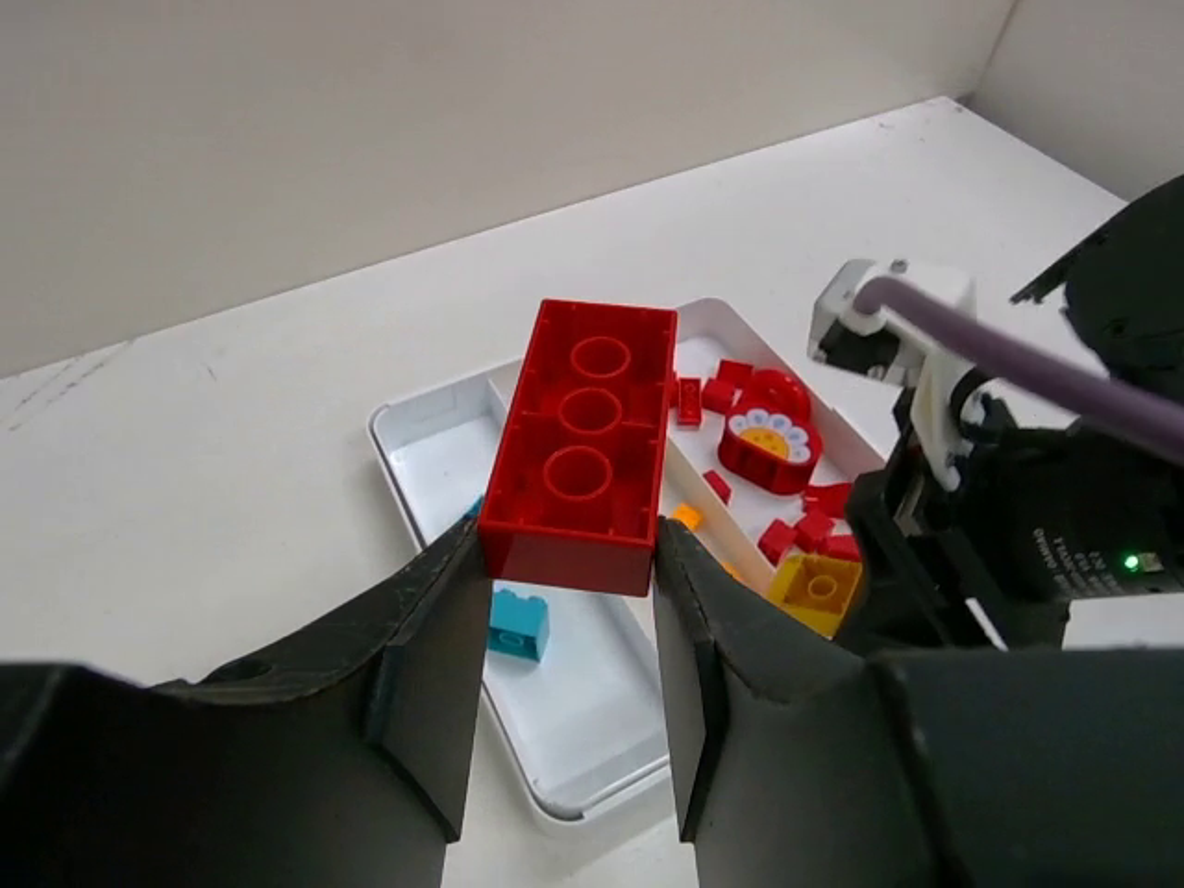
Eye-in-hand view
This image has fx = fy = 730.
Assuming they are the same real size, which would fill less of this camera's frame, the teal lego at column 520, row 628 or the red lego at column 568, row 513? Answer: the teal lego
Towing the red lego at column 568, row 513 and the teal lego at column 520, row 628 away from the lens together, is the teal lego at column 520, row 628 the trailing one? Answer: no
